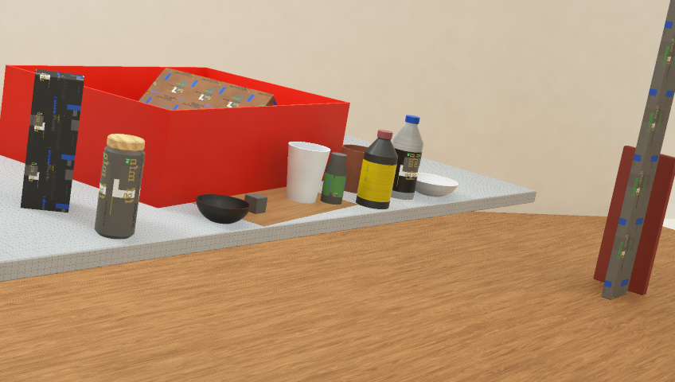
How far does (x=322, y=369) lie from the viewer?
10.111ft

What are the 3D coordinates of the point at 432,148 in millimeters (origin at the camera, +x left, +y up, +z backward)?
(-492, 220, -5409)

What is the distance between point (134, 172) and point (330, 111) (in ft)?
2.387

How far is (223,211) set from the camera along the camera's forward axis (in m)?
1.727

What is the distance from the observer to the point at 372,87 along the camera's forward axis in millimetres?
5134

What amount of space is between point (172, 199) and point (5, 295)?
5.341 ft

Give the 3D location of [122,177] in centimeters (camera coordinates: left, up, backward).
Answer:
(31.7, 2.1, -154.0)

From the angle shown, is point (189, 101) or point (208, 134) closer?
point (208, 134)

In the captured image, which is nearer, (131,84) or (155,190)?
(155,190)

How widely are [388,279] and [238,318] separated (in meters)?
0.896

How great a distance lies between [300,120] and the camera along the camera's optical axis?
2108 millimetres

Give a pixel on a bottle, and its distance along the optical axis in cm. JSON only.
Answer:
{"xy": [407, 158], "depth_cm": 218.0}

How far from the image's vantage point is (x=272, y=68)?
4.842 m

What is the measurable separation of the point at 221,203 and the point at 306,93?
0.570 metres

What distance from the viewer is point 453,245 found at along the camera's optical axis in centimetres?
483.2

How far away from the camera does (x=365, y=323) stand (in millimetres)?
3552

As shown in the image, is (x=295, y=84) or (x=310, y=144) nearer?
(x=310, y=144)

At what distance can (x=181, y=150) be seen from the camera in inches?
70.90
